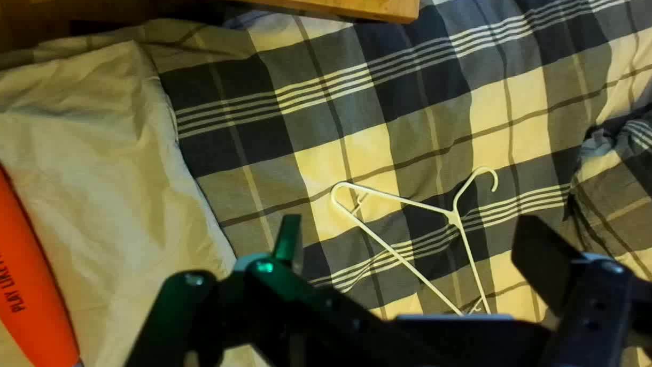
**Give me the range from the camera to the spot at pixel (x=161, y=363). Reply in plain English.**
The distance from the camera to the spot at pixel (x=161, y=363) comes out to 3.1 in.

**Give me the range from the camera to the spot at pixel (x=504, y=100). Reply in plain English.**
The distance from the camera to the spot at pixel (x=504, y=100) comes out to 26.4 in.

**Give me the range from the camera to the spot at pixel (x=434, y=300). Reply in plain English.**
The distance from the camera to the spot at pixel (x=434, y=300) comes out to 27.9 in.

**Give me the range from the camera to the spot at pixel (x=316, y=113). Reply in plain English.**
The distance from the camera to the spot at pixel (x=316, y=113) comes out to 23.9 in.

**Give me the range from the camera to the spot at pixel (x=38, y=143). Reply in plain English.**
The distance from the camera to the spot at pixel (x=38, y=143) comes out to 20.6 in.

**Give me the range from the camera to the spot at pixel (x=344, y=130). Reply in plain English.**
The distance from the camera to the spot at pixel (x=344, y=130) comes out to 24.3 in.

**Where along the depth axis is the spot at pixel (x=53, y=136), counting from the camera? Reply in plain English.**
From where the picture was taken, the spot at pixel (x=53, y=136) is about 20.7 in away.

